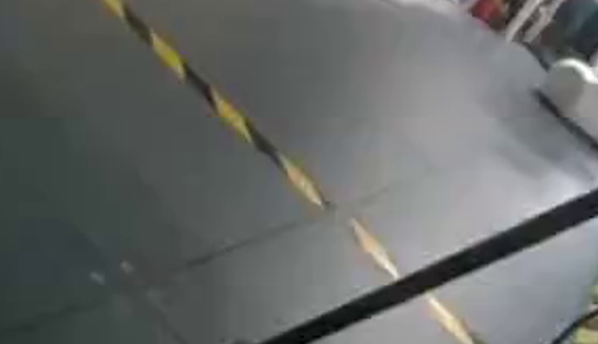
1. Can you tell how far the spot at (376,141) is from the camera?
1.35 metres
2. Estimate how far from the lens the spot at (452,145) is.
1.62 metres
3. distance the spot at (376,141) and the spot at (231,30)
0.36 metres
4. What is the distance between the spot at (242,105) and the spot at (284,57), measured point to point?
0.32 metres
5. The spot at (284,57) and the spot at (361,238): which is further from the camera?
the spot at (284,57)
